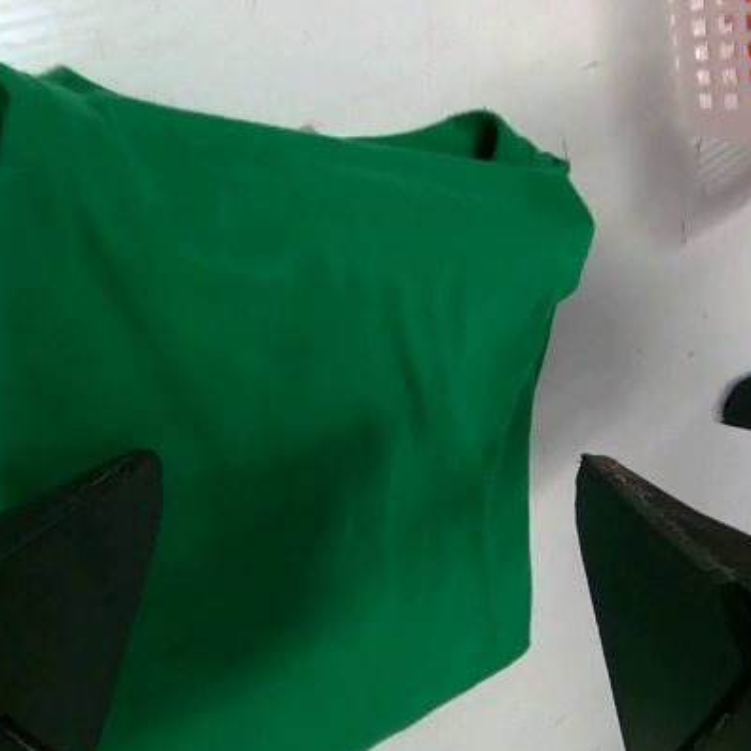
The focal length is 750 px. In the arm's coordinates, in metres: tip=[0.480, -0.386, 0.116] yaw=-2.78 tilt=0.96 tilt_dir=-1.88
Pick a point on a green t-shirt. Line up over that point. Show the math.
Green t-shirt: at (67, 349)
Where the gripper would land: (164, 398)
Offset right in the image ~ -0.038 m
Offset up in the image ~ 0.022 m
Image right, in the arm's axes = (cos(yaw), sin(yaw)) = (cos(-2.78), sin(-2.78)) = (-0.935, -0.354)
Image up, in the arm's axes = (-sin(yaw), cos(yaw)) = (0.354, -0.935)
Move = offset right * image right + offset up * image up = -0.038 * (-0.935, -0.354) + 0.022 * (0.354, -0.935) = (0.043, -0.007) m
Goal = tip + move = (0.480, -0.386) + (0.043, -0.007) = (0.523, -0.393) m
Length of the move = sqrt(0.043**2 + (-0.007)**2) = 0.044 m
Lined up to begin with (within 0.02 m)? 0.044 >= 0.02, so no
